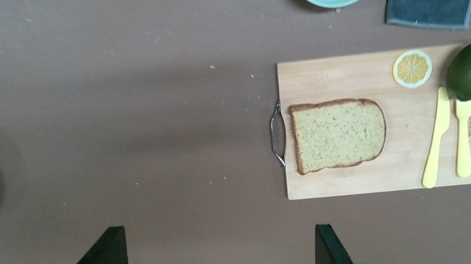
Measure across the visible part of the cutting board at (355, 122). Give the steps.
Real size ≈ 24.0 cm
Endpoints: (284, 129), (434, 116)
Apparent size = sqrt((434 - 284)^2 + (129 - 116)^2) = 151 px
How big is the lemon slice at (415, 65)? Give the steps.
Real size ≈ 5.8 cm
Endpoints: (398, 83), (426, 55)
Apparent size = sqrt((426 - 398)^2 + (83 - 55)^2) = 40 px
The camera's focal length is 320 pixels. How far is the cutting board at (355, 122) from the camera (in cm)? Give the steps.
Distance = focal length * real size / apparent size = 320 * 24.0 / 151 = 50.9 cm
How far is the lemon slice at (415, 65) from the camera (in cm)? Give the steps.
Distance = focal length * real size / apparent size = 320 * 5.8 / 40 = 46.4 cm
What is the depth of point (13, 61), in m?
0.508
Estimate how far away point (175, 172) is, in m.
0.555
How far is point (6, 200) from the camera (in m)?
0.579
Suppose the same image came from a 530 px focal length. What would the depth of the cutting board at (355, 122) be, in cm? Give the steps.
Distance = focal length * real size / apparent size = 530 * 24.0 / 151 = 84.2 cm
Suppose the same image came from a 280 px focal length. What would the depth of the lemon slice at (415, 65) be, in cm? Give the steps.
Distance = focal length * real size / apparent size = 280 * 5.8 / 40 = 40.6 cm
